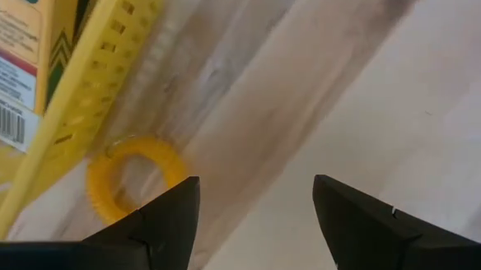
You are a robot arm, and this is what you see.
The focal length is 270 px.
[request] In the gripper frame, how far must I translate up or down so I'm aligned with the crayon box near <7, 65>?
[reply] The gripper's vertical error to the crayon box near <7, 65>, expressed in its own frame, is 4.9 cm up.
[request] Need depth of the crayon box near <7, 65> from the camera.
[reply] The camera is separated from the crayon box near <7, 65> by 9.1 cm.
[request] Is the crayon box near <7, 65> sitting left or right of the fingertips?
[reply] Measured against the claw, the crayon box near <7, 65> lies left.
